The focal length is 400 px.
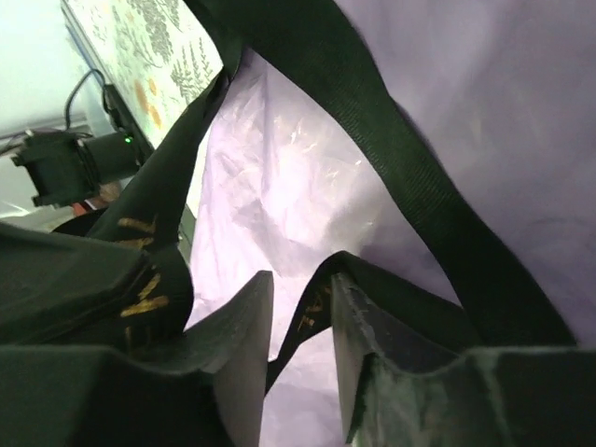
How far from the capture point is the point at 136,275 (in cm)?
8.3

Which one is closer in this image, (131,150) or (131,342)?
(131,342)

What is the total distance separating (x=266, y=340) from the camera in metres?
0.118

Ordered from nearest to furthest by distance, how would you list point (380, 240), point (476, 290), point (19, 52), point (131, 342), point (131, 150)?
point (131, 342) → point (476, 290) → point (380, 240) → point (131, 150) → point (19, 52)

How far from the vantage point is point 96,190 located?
1.664ft

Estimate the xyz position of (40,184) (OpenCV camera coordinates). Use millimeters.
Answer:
(-290, -44, 456)

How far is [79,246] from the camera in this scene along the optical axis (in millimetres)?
85

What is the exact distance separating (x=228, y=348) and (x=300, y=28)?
94mm

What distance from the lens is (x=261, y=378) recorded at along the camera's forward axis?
0.356 feet

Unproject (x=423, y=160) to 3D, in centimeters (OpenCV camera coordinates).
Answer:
(3.3, -1.6, 10.4)

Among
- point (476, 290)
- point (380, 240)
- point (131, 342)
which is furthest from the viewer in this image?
point (380, 240)

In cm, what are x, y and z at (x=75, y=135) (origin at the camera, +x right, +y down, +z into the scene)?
(-27.3, -10.7, 49.6)

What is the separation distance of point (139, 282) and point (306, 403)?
129 mm

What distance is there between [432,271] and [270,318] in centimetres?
5.3

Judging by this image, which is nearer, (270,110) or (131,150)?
(270,110)

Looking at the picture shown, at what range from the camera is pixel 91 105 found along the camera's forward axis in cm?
69.9

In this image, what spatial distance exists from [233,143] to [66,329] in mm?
130

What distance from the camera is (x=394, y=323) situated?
3.62 inches

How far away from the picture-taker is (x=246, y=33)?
134 mm

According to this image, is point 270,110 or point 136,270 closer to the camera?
point 136,270

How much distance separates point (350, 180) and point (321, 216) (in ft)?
0.080

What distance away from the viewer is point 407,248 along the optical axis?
126 millimetres

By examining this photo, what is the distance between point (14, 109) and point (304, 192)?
2.633 feet
